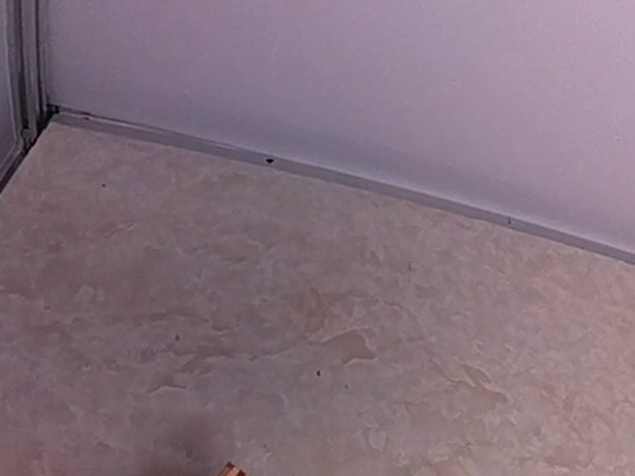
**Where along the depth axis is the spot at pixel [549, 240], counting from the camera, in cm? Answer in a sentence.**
The spot at pixel [549, 240] is at a depth of 58.4 cm.

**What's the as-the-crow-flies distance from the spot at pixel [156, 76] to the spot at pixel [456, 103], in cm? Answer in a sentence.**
Going straight from the spot at pixel [156, 76] to the spot at pixel [456, 103] covers 30.5 cm.

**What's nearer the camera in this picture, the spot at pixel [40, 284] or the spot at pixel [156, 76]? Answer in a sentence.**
In the depth comparison of the spot at pixel [40, 284] and the spot at pixel [156, 76], the closer one is the spot at pixel [40, 284].

